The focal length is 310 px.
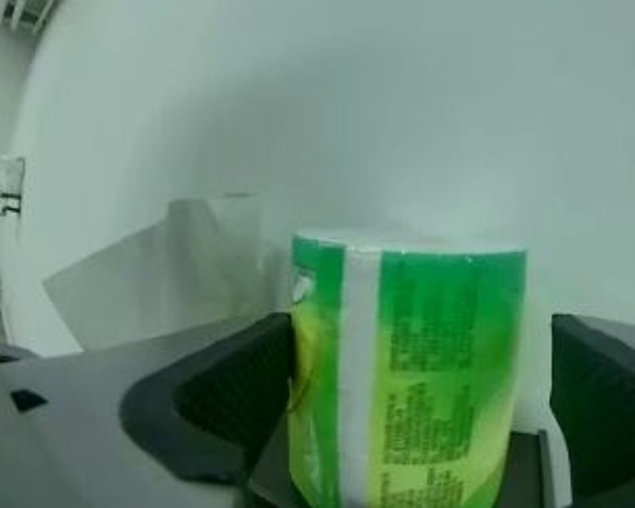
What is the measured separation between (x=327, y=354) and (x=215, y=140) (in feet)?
0.77

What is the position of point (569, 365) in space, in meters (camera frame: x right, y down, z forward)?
(0.059, 0.032, 0.063)

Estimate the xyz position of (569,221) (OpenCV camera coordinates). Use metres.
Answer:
(0.114, -0.009, 0.115)

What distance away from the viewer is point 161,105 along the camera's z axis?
0.34 m

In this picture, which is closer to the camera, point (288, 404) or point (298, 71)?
point (288, 404)

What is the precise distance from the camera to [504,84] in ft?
0.41

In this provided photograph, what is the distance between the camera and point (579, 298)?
116 mm

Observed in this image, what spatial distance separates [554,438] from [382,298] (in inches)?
5.56

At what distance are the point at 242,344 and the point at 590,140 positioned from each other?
16.0 centimetres

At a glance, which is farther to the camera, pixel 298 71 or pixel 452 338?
pixel 298 71

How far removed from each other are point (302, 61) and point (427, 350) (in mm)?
211

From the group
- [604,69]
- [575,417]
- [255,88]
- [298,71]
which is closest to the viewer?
[575,417]

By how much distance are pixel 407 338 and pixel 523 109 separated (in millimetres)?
127

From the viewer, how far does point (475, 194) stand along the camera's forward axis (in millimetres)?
142

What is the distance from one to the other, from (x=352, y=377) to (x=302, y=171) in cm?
15.2

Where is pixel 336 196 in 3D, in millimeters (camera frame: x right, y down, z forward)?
(11, -35, 193)

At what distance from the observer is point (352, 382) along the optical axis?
0.280ft

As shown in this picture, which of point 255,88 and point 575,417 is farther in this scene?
point 255,88

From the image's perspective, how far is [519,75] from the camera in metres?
0.12

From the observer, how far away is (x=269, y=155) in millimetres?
227

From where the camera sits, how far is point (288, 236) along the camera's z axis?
21.9 centimetres

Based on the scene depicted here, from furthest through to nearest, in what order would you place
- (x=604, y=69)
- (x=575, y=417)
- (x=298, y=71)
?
(x=298, y=71) → (x=604, y=69) → (x=575, y=417)

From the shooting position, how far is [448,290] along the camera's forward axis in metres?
0.07
